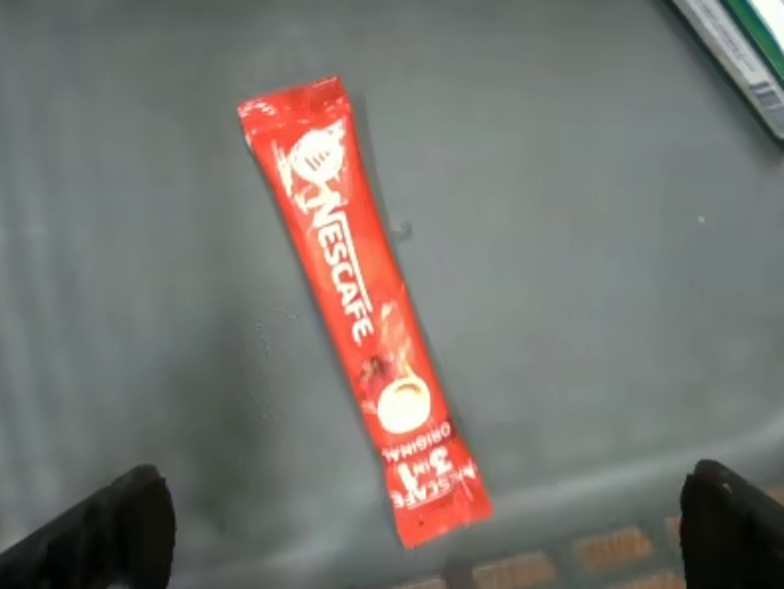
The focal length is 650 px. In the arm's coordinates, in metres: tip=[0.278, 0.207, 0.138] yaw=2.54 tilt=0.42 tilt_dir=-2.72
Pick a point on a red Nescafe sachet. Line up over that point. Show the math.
Red Nescafe sachet: at (367, 311)
Going straight down, the gripper lands at: (344, 338)
Offset right in the picture ≈ 0.007 m
Offset up in the picture ≈ 0.009 m
Picture right, in the arm's axes = (cos(yaw), sin(yaw)) = (cos(2.54), sin(2.54)) = (-0.824, 0.566)
Picture up, in the arm's axes = (-sin(yaw), cos(yaw)) = (-0.566, -0.824)
Move = offset right · picture right + offset up · picture up = 0.007 · (-0.824, 0.566) + 0.009 · (-0.566, -0.824) = (-0.011, -0.003) m
Target = tip + move = (0.278, 0.207) + (-0.011, -0.003) = (0.267, 0.204) m
Length of the move = √((-0.011)² + (-0.003)²) = 0.011 m
Lined up before the move (within 0.02 m)? 0.011 < 0.02, so yes
